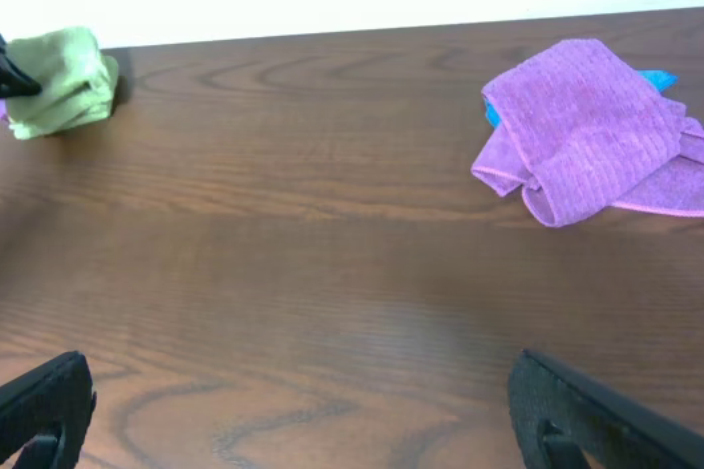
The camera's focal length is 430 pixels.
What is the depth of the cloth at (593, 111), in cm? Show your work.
Real size ≈ 16.0 cm
Edge pixels: (590, 40), (599, 210)
Size in pixels = √((599 − 590)² + (210 − 40)²) = 170 px
Depth = focal length × real size ÷ size in pixels = 430 × 16.0 ÷ 170 = 40.5 cm
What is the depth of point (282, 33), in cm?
67.8
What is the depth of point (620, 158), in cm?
37.6
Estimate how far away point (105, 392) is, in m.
0.380
